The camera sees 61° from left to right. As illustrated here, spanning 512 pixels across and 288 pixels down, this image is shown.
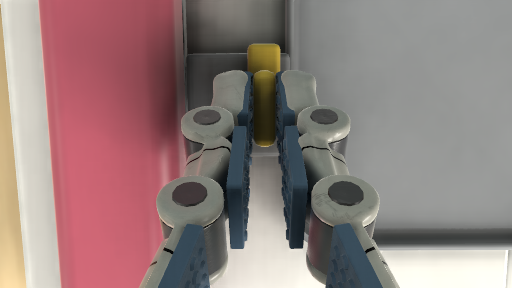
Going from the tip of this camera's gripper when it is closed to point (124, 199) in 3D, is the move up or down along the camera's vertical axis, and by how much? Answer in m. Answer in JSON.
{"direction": "down", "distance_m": 0.024}

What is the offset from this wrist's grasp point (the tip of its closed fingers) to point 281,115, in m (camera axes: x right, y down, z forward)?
(0.005, -0.003, -0.012)

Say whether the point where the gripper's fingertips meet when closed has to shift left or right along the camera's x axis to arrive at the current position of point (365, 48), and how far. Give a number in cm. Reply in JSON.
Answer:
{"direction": "right", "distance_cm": 4.1}

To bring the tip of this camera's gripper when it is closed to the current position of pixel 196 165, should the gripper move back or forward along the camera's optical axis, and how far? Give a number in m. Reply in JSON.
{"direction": "back", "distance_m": 0.027}

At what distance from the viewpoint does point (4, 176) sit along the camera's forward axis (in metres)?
0.26

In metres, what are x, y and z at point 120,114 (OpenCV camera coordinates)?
(-0.044, -0.010, 0.141)

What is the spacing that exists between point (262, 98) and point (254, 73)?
0.060 ft

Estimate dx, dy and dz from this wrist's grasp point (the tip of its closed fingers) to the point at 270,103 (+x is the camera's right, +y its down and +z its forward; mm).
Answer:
(2, -8, 5)

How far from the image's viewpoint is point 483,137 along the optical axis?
0.18 m

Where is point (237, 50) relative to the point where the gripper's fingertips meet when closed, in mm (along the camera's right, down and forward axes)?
(-11, -33, 39)

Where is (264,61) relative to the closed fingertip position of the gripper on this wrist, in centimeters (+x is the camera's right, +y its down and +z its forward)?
(0.0, -2.4, 1.8)

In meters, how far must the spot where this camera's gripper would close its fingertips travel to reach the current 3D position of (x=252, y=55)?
0.03

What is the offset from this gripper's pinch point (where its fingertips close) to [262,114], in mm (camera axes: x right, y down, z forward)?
(-1, -4, 5)

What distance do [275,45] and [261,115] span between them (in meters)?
0.03

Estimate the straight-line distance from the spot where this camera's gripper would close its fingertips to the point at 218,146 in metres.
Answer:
0.03

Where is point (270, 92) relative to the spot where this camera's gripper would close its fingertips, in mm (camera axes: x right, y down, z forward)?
(2, -11, 4)

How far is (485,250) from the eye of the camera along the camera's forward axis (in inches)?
7.49

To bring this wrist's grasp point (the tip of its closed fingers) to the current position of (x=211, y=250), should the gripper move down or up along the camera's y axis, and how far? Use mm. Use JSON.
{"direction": "down", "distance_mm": 30}

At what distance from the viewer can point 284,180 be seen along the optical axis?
119mm
